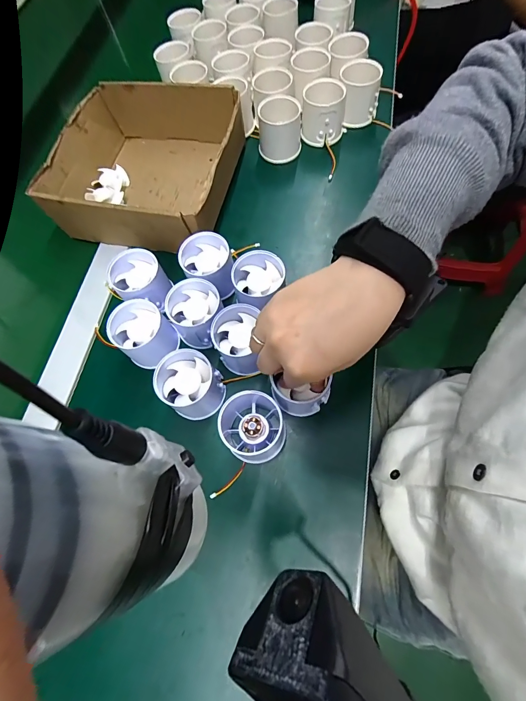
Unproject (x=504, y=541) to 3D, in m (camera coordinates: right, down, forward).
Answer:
(0.147, 0.116, 0.202)

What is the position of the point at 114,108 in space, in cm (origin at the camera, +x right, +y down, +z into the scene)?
(-20.1, -32.8, 44.8)

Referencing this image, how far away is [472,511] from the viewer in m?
0.23

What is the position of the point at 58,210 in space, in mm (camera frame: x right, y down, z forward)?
(-227, -155, 368)

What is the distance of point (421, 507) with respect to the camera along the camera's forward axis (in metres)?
0.36

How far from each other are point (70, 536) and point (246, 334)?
0.809ft

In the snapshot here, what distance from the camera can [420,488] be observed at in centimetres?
36.7

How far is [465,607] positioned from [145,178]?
0.57 meters

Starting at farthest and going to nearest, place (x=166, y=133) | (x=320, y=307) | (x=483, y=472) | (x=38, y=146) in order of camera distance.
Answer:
(x=38, y=146) → (x=166, y=133) → (x=483, y=472) → (x=320, y=307)

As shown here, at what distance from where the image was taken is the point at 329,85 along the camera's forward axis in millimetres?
415

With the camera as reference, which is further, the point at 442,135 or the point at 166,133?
the point at 166,133

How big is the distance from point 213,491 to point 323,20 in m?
0.63

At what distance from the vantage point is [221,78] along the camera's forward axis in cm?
43.9

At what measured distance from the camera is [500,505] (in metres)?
0.21

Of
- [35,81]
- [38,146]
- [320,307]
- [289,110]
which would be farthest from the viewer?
[38,146]

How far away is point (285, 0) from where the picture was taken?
0.49m

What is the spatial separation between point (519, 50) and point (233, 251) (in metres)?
0.28

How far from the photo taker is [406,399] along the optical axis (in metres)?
0.48

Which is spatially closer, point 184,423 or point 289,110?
point 184,423

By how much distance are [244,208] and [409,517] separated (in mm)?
424

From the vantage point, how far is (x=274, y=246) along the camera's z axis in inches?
15.37

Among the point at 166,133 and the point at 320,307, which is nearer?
the point at 320,307

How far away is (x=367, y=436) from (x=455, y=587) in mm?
134
